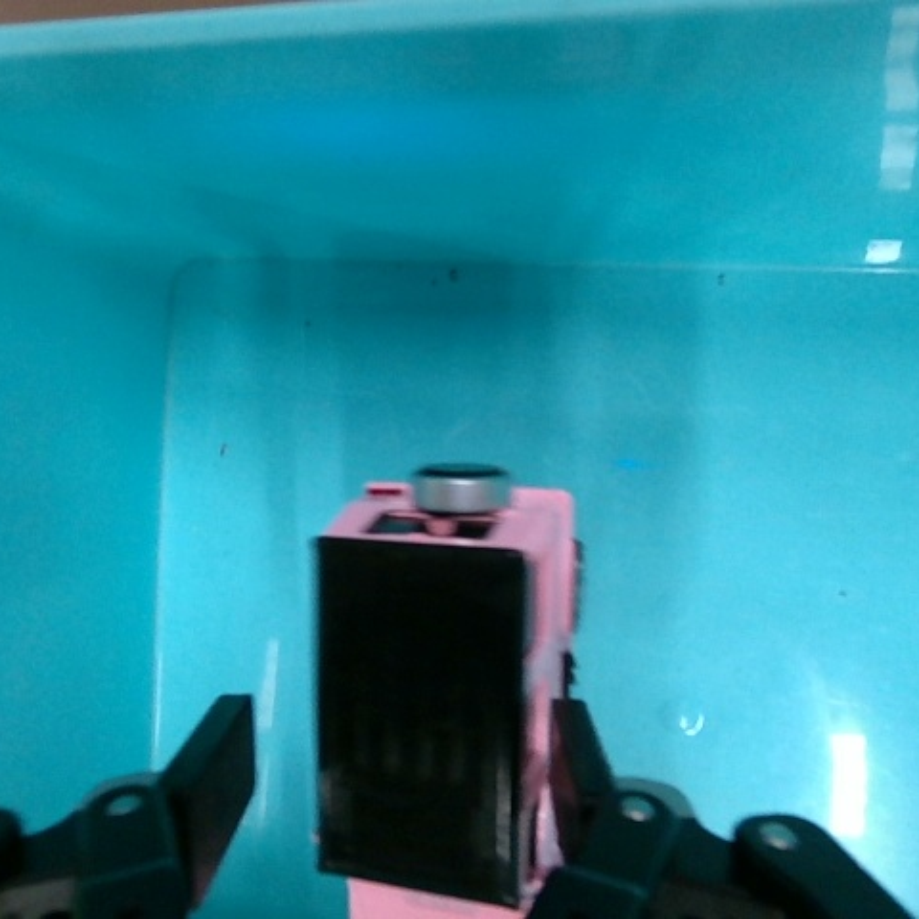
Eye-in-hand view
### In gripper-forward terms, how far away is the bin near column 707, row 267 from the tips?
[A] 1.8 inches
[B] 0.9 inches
B

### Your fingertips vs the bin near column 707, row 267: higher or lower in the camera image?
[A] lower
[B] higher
A

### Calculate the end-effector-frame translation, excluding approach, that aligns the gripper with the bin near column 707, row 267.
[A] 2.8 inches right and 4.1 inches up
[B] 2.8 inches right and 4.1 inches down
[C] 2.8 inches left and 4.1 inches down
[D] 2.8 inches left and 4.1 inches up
A

